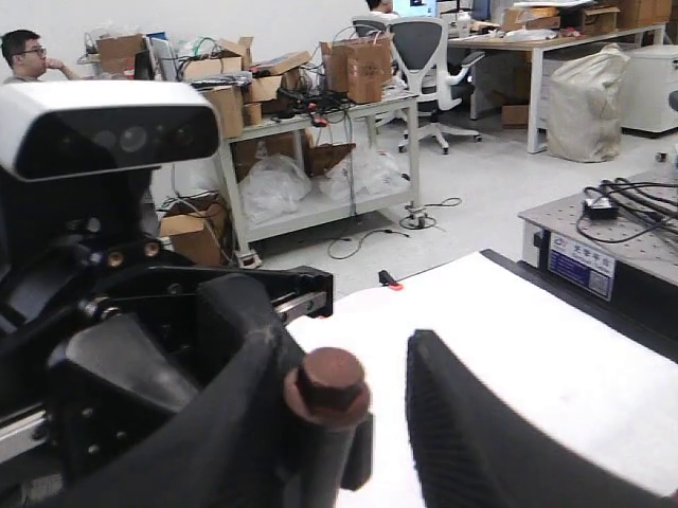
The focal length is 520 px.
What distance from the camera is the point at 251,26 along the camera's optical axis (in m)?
3.983

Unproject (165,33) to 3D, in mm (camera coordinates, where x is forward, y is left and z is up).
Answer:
(3741, 1284, 1422)

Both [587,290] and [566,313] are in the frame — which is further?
[587,290]

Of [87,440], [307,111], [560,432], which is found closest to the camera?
[87,440]

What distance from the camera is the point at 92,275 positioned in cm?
18.3

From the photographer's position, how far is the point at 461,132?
407.6 cm

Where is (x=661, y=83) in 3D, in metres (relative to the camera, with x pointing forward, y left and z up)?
(3.363, -2.058, 0.956)

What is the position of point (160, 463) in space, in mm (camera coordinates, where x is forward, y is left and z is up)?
(70, 25, -31)

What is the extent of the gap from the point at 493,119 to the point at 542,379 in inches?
164.92

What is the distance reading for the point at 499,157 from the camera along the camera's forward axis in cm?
360.5

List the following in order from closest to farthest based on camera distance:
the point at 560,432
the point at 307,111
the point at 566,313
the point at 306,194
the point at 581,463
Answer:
1. the point at 581,463
2. the point at 560,432
3. the point at 566,313
4. the point at 307,111
5. the point at 306,194

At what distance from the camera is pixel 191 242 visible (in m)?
2.422

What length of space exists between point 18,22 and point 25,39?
0.488 m

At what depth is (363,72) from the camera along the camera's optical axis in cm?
243.8

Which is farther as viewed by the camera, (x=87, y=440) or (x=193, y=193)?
(x=193, y=193)

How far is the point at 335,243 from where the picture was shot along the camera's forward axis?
2664 millimetres

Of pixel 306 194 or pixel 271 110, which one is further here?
pixel 306 194

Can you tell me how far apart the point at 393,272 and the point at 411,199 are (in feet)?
1.921

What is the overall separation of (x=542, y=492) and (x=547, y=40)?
3902 mm

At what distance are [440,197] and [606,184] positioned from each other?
219.3 centimetres

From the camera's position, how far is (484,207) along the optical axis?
285.5 centimetres

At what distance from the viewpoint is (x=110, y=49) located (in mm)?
3430

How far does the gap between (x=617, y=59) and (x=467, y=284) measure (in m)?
3.072
